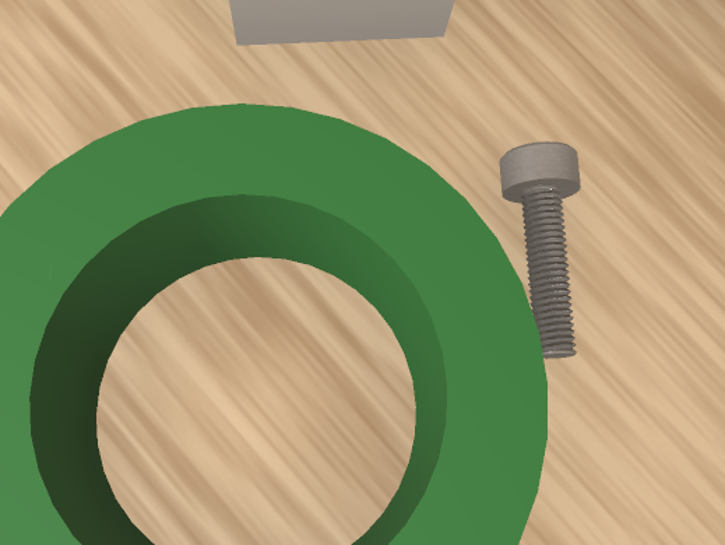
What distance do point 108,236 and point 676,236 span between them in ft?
0.464

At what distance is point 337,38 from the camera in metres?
0.222

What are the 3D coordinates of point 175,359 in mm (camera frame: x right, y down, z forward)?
(-45, 21, 201)

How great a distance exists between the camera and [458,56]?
0.224 meters

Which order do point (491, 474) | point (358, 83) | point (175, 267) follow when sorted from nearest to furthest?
point (491, 474)
point (175, 267)
point (358, 83)

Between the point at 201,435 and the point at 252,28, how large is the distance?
0.102 m

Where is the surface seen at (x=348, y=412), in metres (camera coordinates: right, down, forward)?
(-0.003, 0.034, 0.200)

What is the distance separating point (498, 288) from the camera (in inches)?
6.30

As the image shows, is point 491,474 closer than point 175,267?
Yes

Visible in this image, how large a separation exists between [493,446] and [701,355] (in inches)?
3.27

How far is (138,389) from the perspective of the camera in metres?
0.199

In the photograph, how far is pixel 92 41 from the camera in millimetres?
219

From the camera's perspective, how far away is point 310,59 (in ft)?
0.727

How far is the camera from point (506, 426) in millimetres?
154

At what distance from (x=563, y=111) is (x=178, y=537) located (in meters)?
0.144

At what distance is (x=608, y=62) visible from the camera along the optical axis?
0.743ft

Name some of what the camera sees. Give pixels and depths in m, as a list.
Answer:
- bolt (541,194): 0.202 m
